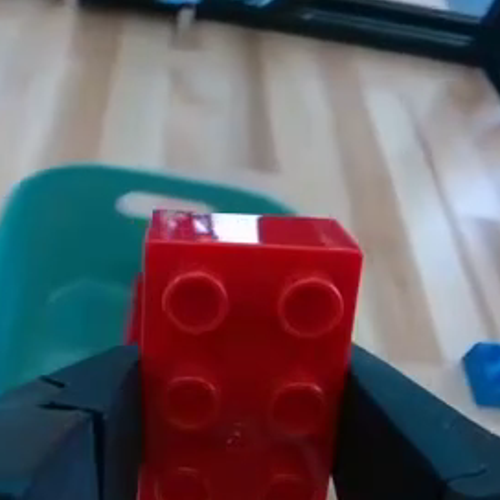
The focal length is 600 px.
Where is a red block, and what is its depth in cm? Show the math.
Pixel: (250, 276)
Edges: (144, 400), (337, 409)
Size in pixels = sqrt((337 - 144)^2 + (409 - 400)^2) = 193 px
True size ≈ 2.6 cm
Distance from the camera = focal length * true size / size in pixels = 600 * 2.6 / 193 = 8.1 cm
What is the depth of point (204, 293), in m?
0.089
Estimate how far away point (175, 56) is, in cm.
52.8
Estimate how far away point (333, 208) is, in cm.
42.7
